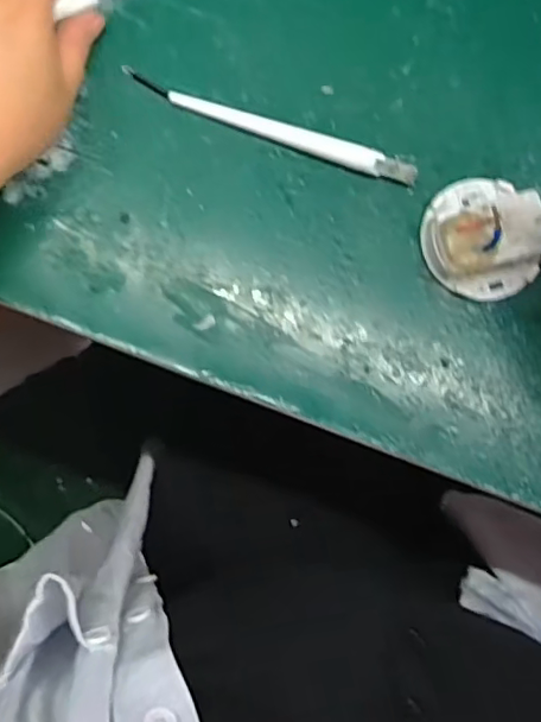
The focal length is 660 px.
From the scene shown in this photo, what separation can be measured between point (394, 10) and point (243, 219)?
14.4 centimetres

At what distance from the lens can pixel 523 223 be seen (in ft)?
1.07

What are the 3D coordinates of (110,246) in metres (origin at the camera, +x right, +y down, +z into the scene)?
(-0.080, -0.057, 0.329)

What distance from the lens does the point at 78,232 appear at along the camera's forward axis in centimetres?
32.7

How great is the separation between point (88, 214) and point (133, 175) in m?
0.03

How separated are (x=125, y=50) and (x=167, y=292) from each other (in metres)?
0.13

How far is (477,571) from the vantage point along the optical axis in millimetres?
495

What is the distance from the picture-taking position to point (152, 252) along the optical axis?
0.33 metres

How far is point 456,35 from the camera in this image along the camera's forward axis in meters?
0.35

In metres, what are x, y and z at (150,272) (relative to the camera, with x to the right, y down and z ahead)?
(-0.060, -0.044, 0.329)

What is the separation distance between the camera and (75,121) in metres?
0.33

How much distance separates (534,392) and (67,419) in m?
0.87

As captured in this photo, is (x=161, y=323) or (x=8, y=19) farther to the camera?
(x=161, y=323)

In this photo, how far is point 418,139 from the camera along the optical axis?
0.35 metres

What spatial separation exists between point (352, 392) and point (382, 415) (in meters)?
0.02

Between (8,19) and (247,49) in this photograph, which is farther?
(247,49)

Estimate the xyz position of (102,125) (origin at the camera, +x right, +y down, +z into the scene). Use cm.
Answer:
(-8.5, -12.0, 33.2)

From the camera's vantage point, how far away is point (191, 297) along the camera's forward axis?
0.33 meters

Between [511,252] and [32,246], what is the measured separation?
0.24 metres

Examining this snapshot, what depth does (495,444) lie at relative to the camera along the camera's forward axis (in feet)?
1.10
